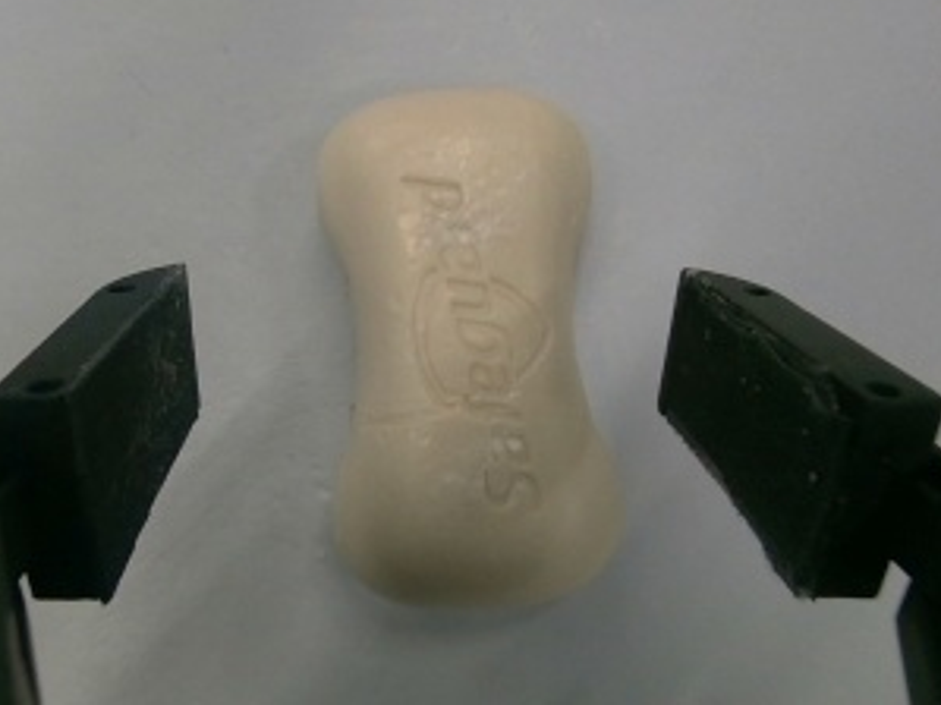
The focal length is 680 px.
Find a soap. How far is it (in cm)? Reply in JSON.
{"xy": [476, 517], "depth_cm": 11.1}
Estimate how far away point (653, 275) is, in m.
0.14
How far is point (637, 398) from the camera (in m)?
0.14
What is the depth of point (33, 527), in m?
0.07
